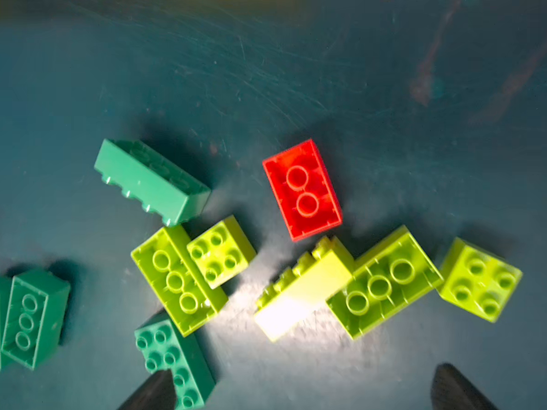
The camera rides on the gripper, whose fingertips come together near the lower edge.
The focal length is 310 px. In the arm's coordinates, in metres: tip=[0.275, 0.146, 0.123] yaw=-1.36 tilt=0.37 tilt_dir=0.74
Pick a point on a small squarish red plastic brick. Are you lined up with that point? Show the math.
Small squarish red plastic brick: at (296, 167)
Where the gripper would land: (327, 294)
Gap right in the image ≈ -0.020 m
Gap up in the image ≈ 0.067 m
Image right, in the arm's axes = (cos(yaw), sin(yaw)) = (cos(-1.36), sin(-1.36)) = (0.209, -0.978)
Image up, in the arm's axes = (-sin(yaw), cos(yaw)) = (0.978, 0.209)
Move = gap right × image right + gap up × image up = -0.020 × (0.209, -0.978) + 0.067 × (0.978, 0.209) = (0.061, 0.034) m
New position = tip + move = (0.275, 0.146) + (0.061, 0.034) = (0.336, 0.180) m
Distance to move = √(0.061² + 0.034²) = 0.070 m
Lined up (within 0.02 m)? 0.070 ≥ 0.02, so no
